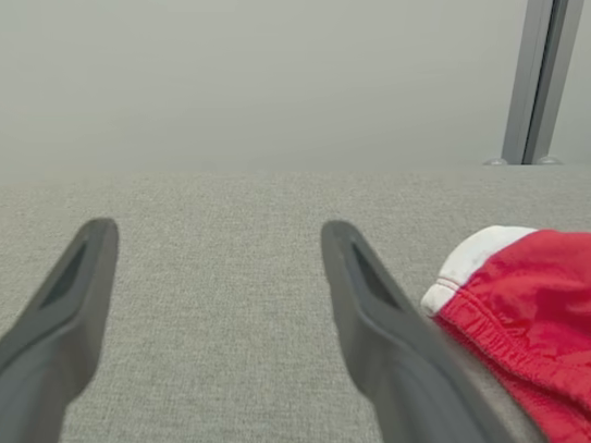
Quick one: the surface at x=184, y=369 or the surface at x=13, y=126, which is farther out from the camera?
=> the surface at x=13, y=126
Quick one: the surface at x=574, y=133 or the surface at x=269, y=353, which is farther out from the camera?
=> the surface at x=574, y=133
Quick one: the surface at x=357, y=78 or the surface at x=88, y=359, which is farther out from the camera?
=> the surface at x=357, y=78
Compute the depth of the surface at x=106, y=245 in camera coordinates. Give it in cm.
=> ~9.3 centimeters
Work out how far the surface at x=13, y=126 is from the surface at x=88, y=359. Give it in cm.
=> ~81.6 centimeters
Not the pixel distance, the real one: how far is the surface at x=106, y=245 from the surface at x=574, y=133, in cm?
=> ~79.5 centimeters
